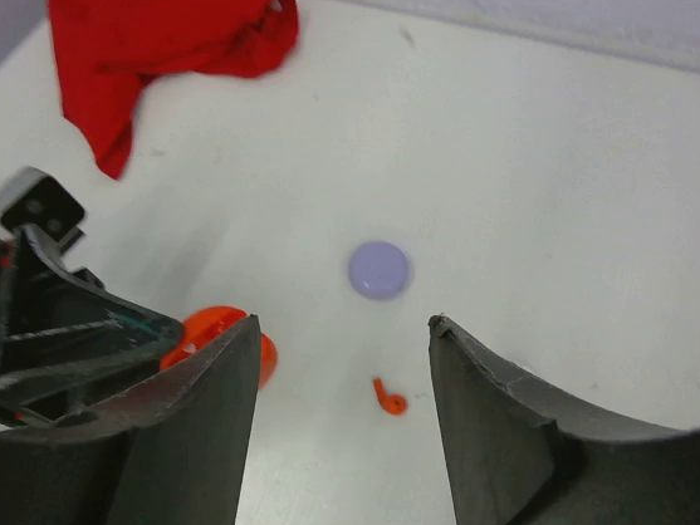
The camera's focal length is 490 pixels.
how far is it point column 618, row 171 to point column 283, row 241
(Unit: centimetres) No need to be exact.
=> 30 cm
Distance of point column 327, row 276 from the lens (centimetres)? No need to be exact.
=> 41 cm
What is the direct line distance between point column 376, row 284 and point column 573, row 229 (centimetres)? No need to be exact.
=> 18 cm
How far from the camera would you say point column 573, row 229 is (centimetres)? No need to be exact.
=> 41 cm
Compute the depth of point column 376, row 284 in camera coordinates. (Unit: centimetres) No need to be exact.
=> 39 cm
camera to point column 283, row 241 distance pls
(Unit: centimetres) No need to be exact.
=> 43 cm
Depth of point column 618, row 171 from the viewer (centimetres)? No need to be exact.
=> 43 cm
